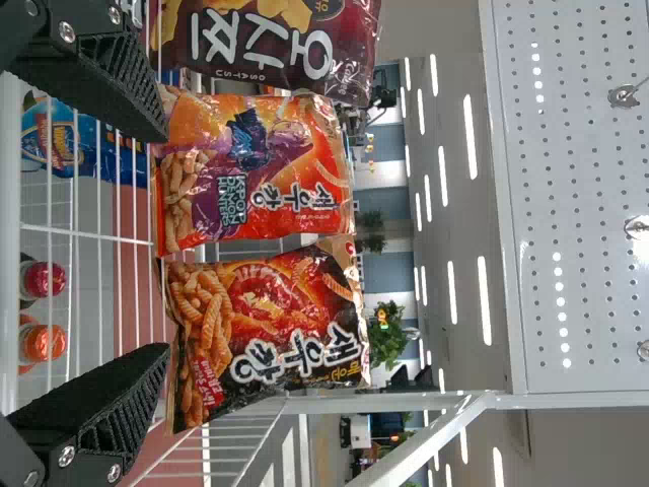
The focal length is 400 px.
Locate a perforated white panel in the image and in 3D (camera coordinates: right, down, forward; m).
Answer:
(578, 203), at (0.270, -0.041, 0.429)

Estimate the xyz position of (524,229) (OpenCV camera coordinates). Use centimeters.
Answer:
(21.3, -1.2, 43.3)

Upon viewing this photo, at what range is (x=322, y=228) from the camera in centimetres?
44.0

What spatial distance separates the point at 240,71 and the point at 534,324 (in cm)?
41.7

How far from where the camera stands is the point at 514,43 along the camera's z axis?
1.469 ft

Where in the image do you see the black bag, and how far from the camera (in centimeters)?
(269, 330), 38.9 centimeters

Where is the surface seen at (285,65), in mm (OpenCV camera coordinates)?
(-47, -190, 431)

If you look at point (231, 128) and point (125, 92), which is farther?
point (231, 128)

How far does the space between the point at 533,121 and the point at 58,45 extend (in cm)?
45.8

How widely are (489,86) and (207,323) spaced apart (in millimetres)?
394

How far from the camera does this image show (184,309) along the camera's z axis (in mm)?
380

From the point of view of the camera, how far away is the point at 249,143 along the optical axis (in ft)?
1.33

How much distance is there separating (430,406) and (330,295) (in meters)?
0.17

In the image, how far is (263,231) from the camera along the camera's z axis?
1.400ft

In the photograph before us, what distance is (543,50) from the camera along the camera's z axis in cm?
44.4

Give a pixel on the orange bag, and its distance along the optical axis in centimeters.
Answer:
(254, 171), 41.1 centimeters

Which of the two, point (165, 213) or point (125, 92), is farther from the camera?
point (165, 213)

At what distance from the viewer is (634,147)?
428 mm

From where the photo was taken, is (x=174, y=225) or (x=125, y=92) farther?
(x=174, y=225)

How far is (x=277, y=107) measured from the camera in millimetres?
431
